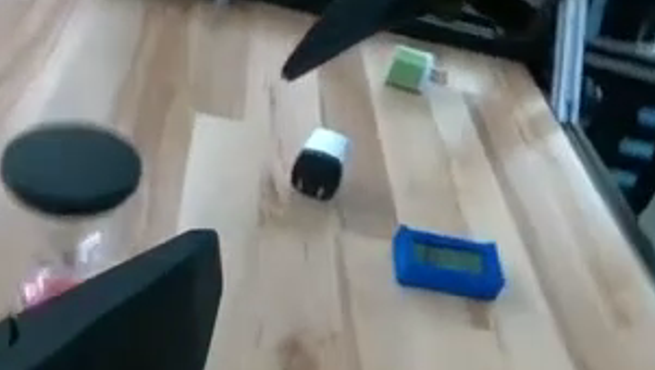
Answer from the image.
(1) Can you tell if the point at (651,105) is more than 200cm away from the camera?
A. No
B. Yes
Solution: A
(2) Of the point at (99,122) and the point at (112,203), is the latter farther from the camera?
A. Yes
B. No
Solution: B
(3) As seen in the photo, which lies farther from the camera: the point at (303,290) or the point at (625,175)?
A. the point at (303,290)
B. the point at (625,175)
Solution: B
